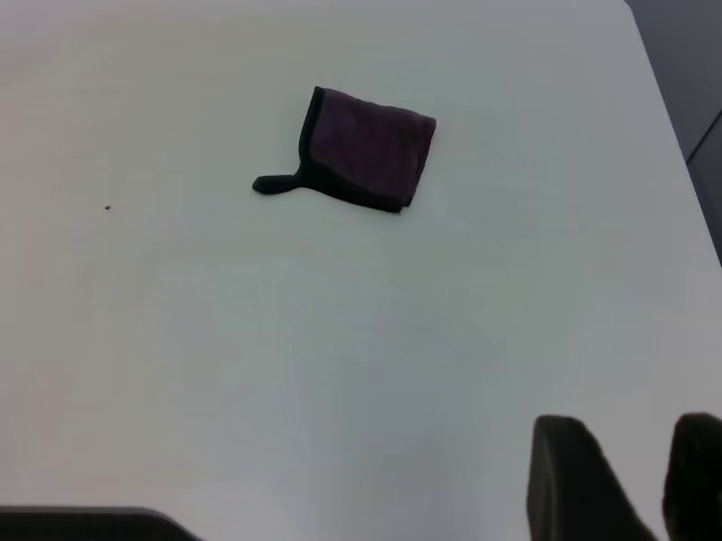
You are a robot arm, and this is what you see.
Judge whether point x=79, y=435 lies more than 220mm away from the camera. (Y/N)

Y.

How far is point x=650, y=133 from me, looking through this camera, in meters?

0.667m.

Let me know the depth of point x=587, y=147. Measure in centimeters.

65.3cm.

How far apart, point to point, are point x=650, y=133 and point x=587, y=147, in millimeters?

68mm.

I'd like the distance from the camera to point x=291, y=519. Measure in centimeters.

46.4cm.

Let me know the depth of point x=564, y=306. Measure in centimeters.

56.3cm.

